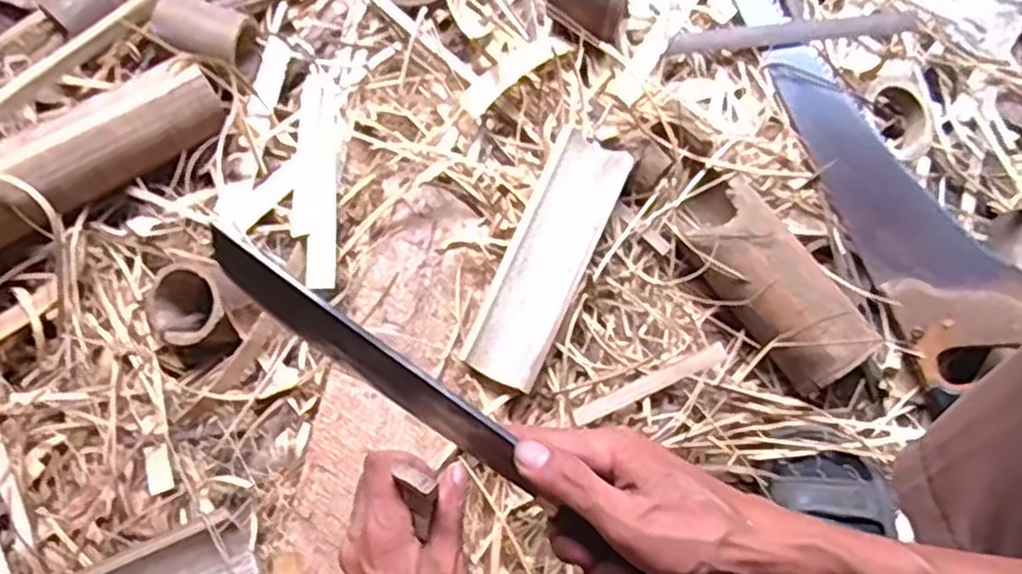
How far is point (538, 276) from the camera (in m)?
0.631
